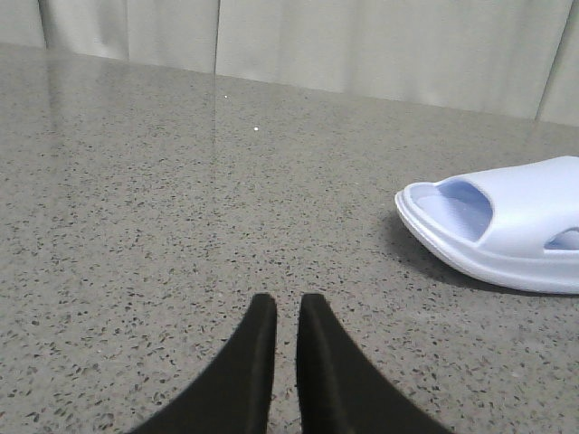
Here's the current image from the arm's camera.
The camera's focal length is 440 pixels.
The spot at pixel (x=451, y=23) sits 560 millimetres from the camera.
The spot at pixel (x=296, y=228) sits 288 millimetres from the camera.
The spot at pixel (x=409, y=21) sits 566 millimetres from the camera.
The spot at pixel (x=455, y=40) sits 568 millimetres from the camera.
